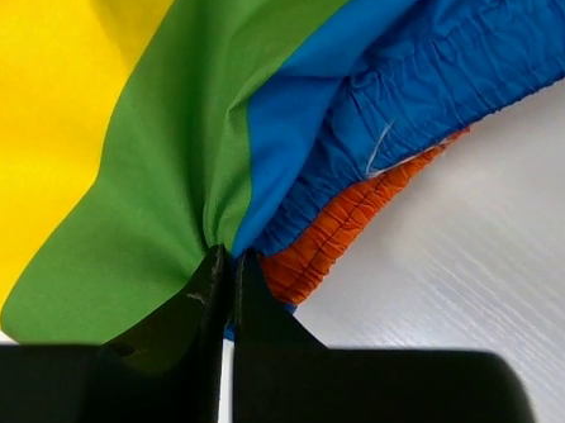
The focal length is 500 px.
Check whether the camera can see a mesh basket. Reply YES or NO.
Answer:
NO
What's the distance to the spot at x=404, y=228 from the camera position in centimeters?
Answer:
About 18.9 cm
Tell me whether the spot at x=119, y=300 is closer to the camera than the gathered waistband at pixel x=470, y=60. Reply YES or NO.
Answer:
NO
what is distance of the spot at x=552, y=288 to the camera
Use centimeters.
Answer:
About 18.4 cm
